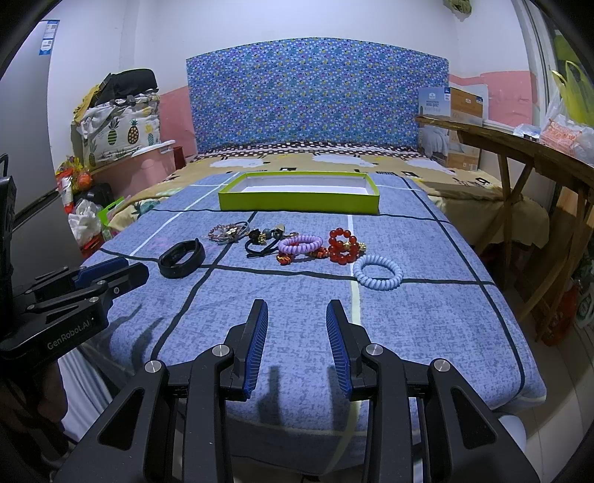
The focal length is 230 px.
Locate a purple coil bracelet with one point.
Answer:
(300,243)

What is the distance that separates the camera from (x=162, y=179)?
43.81 inches

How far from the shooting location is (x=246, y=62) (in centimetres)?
117.7

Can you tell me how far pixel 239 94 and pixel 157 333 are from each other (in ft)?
5.46

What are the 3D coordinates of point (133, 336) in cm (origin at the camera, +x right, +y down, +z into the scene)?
(-14.7, 7.9, 15.9)

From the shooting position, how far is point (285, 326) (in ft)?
0.58

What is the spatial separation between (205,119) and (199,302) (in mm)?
1696

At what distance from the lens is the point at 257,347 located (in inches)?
3.52

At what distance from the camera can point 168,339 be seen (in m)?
0.16

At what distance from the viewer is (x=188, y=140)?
1493mm

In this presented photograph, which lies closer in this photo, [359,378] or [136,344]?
[359,378]

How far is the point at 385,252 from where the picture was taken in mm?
265

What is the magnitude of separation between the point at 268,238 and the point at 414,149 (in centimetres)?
160.8

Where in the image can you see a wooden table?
(520,141)

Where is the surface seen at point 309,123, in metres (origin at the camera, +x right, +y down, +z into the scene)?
(0.100, -0.872, 1.421)

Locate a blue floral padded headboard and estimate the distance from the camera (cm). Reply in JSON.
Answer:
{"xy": [316, 97], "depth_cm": 131.0}

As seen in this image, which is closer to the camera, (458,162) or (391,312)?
(391,312)

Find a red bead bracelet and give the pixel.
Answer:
(343,245)

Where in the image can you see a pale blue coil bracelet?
(378, 277)

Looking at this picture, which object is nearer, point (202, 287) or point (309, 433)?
point (309, 433)

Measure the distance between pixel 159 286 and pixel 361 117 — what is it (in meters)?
1.61

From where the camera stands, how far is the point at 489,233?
0.64 metres
